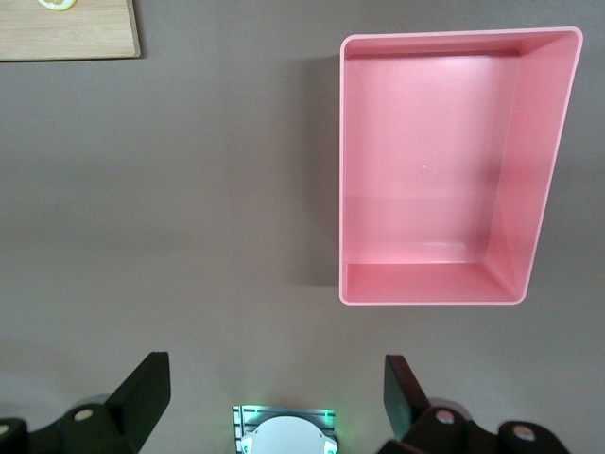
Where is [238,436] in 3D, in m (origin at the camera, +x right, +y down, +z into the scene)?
(-0.133, 0.416, 0.727)

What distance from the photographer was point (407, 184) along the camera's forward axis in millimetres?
523

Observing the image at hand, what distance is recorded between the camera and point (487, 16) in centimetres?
44.2

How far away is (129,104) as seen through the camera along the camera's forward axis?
1.640ft

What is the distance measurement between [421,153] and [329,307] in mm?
282

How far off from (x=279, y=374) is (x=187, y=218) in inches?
12.86

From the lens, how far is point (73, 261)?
1.954 feet

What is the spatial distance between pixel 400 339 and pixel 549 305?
0.244 meters

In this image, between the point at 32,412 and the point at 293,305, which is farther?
the point at 32,412

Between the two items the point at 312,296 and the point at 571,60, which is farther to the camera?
the point at 312,296

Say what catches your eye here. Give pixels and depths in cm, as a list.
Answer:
- bin (548,170): 40.6 cm

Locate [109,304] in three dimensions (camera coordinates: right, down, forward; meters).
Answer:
(-0.336, 0.130, 0.623)

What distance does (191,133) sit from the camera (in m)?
0.511

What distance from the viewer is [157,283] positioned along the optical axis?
0.603 metres

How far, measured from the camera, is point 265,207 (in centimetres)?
54.6

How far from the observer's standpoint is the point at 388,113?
0.488 m

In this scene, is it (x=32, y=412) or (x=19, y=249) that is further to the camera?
(x=32, y=412)

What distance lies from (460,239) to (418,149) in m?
0.155
